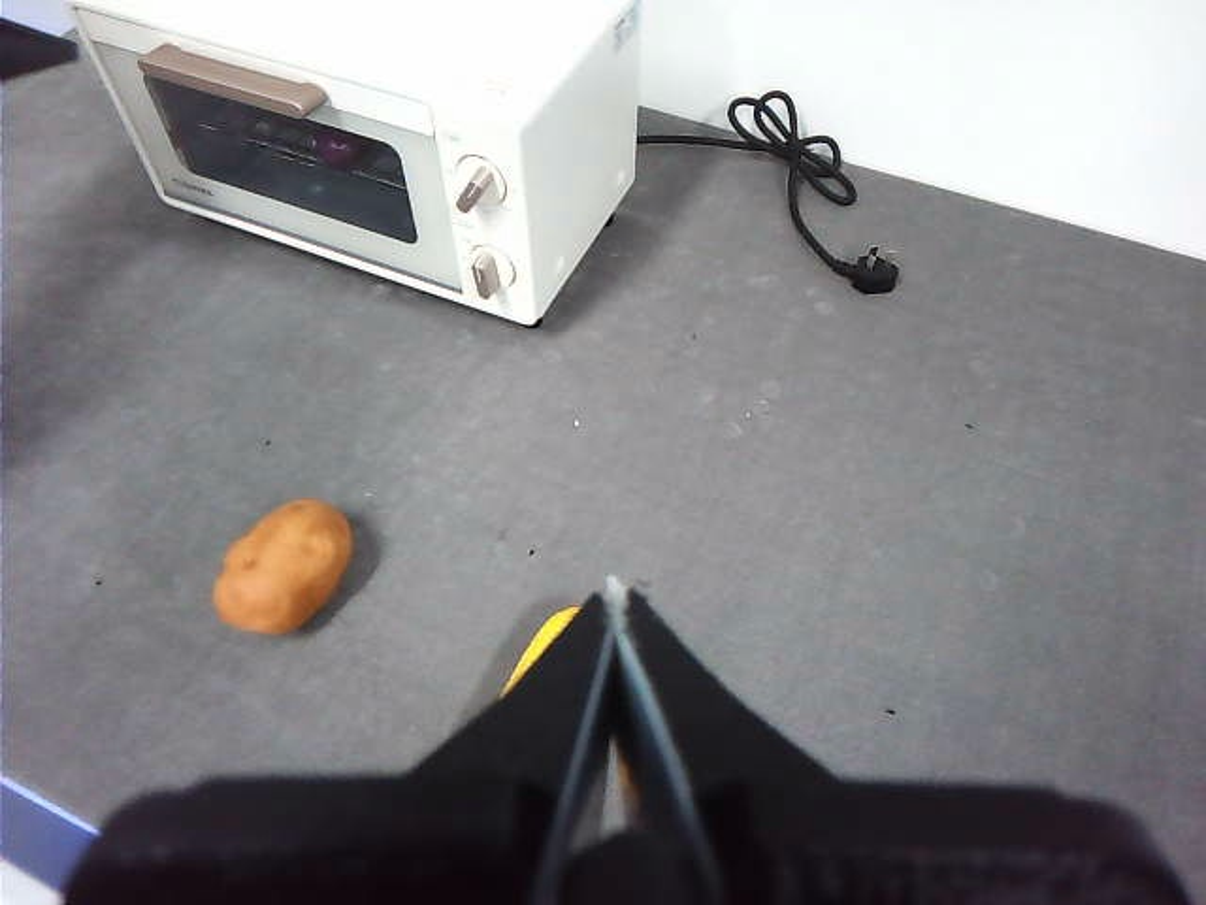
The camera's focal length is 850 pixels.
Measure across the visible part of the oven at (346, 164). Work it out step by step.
True size ≈ 40.8 cm
Opposite edges: (142, 164), (635, 164)
Size in the image = 635 - 142 = 493 px
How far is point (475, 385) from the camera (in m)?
0.661
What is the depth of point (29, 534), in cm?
56.7
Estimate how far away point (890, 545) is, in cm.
59.1
